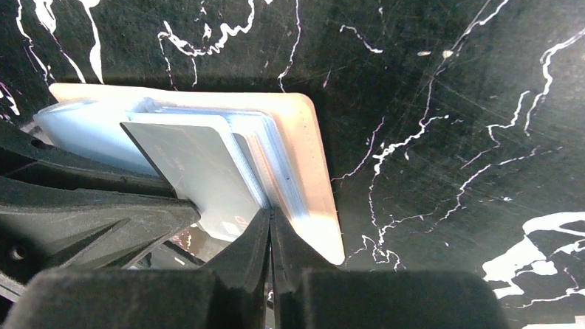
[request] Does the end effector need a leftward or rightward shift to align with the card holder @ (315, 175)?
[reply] Right.
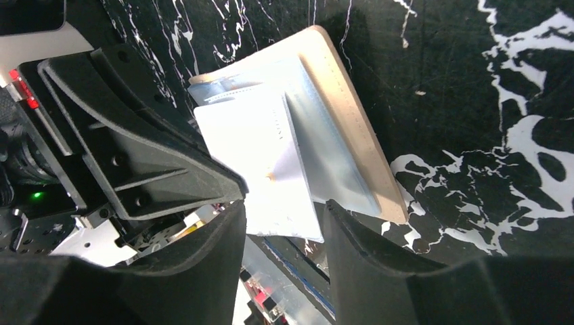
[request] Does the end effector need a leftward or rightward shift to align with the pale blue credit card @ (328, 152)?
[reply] Right.
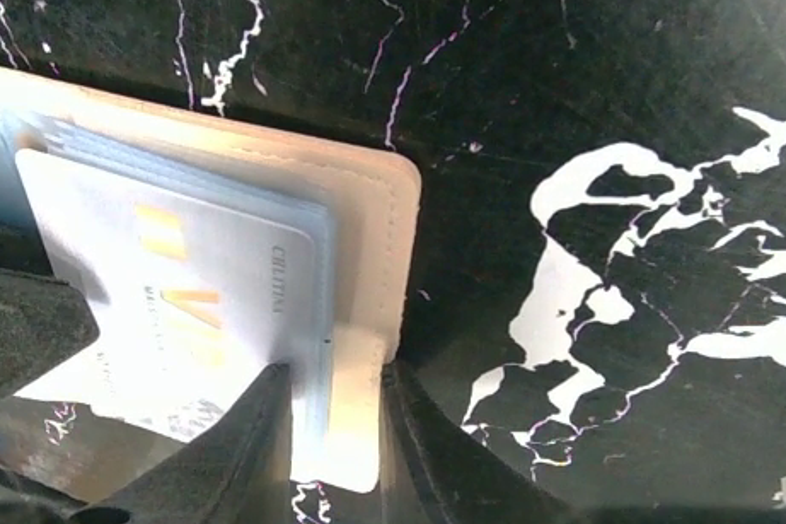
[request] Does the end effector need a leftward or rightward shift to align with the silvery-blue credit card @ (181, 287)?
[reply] Left.
